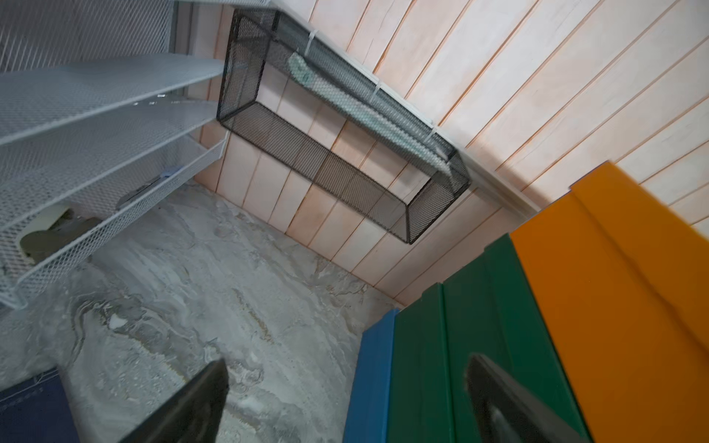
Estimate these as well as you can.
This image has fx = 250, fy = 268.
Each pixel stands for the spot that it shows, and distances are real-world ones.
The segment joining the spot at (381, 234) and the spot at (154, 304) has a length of 44 centimeters.
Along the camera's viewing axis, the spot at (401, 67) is 39 centimeters out.
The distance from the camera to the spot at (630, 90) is 36 centimeters.
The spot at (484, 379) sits 9 centimeters from the camera.
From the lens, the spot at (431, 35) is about 35 centimeters away.
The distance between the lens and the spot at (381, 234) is 59 centimeters.
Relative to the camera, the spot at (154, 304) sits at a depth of 40 centimeters.
